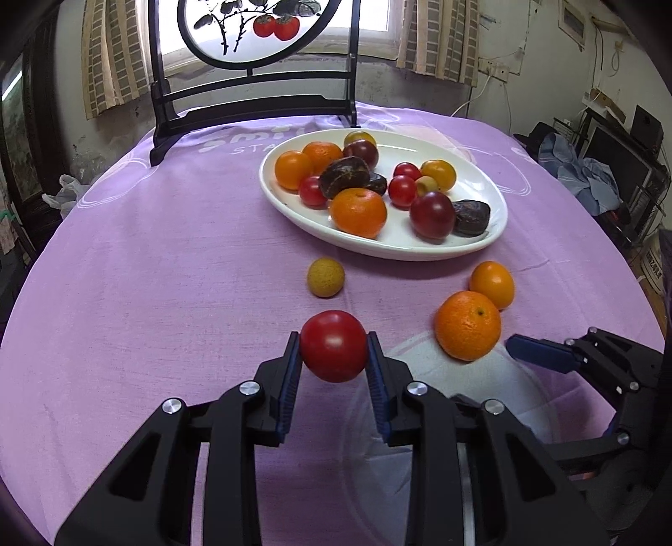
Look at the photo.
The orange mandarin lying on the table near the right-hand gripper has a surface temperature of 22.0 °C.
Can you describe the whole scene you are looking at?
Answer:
A black gripper holds a round red fruit above a table with a purple cloth. Behind it is a white plate of mixed fruit, with a few more pieces lying on the cloth and a second black gripper at the right. A black metal stand with a round painted panel is at the back, in front of a window with patterned curtains.
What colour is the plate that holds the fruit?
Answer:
White
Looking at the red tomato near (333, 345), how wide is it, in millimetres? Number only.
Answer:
28
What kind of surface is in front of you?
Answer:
It is a table covered with a light purple cloth.
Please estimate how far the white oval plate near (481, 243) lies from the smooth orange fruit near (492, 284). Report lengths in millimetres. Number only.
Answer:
31
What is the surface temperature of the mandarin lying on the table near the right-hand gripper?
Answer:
22.0 °C
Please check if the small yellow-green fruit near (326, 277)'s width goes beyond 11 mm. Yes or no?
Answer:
Yes.
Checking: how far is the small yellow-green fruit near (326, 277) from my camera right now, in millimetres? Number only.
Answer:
165
